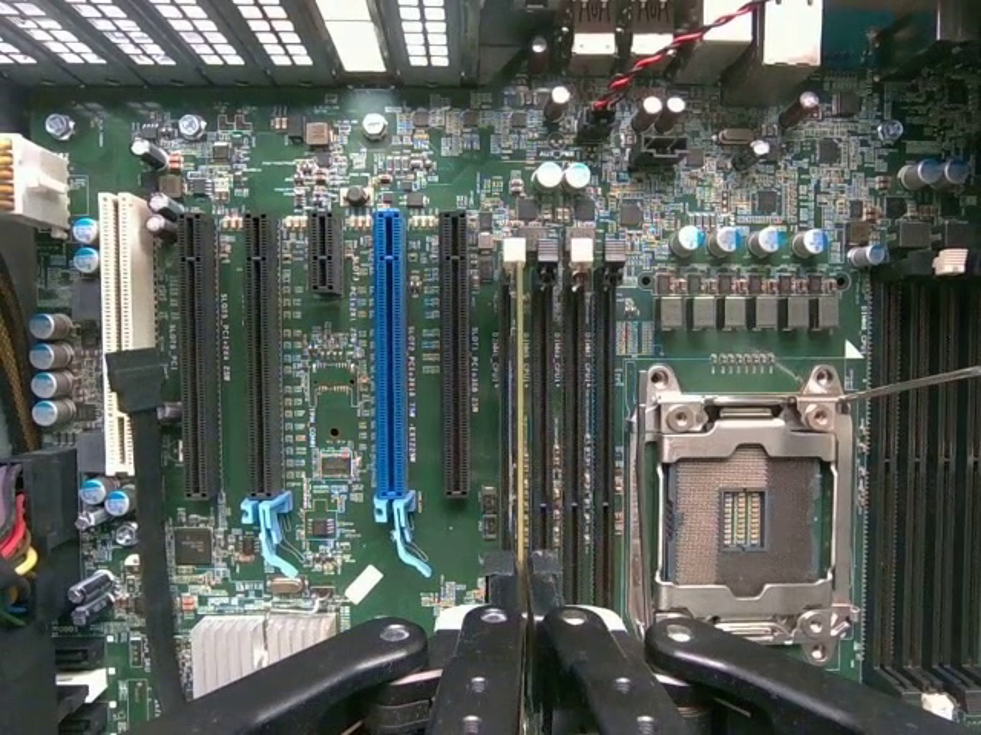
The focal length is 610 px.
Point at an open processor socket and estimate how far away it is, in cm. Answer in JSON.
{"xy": [744, 506], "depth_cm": 20.1}
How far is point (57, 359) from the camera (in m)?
0.190
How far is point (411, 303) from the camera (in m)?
0.199
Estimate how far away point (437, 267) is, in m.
0.198
